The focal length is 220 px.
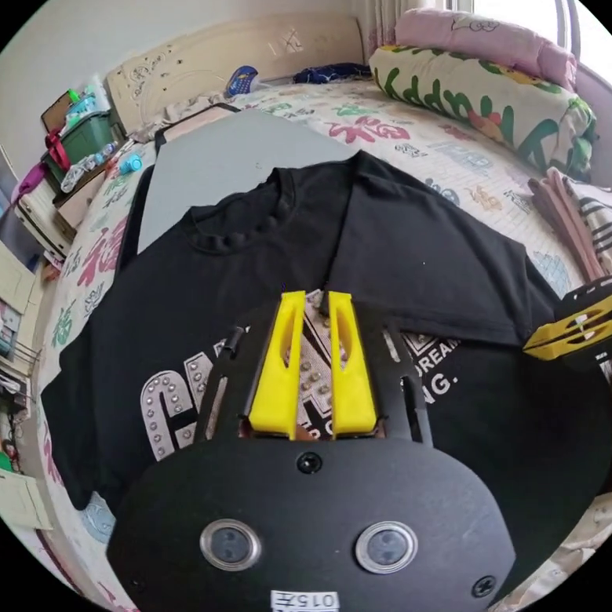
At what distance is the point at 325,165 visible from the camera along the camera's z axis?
0.608m

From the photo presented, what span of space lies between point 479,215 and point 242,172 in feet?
2.658

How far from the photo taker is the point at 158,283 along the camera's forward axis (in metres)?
0.490

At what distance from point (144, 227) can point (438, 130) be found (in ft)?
4.697

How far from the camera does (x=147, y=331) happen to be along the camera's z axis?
0.436 metres

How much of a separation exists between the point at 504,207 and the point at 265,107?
1.635 metres

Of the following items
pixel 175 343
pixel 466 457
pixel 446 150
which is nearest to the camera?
pixel 466 457

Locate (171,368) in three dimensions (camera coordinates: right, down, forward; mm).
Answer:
(-271, 128, 391)

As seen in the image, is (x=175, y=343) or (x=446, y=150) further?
(x=446, y=150)

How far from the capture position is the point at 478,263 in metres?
0.401

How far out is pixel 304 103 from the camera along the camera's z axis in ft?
3.752

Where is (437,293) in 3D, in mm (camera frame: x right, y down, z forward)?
(258, -22, 387)

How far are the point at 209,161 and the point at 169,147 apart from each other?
68.8cm

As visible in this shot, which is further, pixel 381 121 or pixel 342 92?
pixel 342 92

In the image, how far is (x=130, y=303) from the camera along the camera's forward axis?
18.80 inches

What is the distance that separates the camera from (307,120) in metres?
0.931

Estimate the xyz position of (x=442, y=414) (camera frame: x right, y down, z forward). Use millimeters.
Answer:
(223, 185, 299)

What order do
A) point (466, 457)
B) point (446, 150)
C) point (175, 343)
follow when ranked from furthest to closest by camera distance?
point (446, 150), point (175, 343), point (466, 457)

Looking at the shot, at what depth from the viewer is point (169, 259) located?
1.696 feet

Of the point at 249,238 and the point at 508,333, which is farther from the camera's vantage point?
the point at 249,238

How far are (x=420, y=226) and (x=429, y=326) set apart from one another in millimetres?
252

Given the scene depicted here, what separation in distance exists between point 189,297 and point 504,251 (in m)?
0.761

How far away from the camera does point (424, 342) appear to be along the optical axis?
358mm
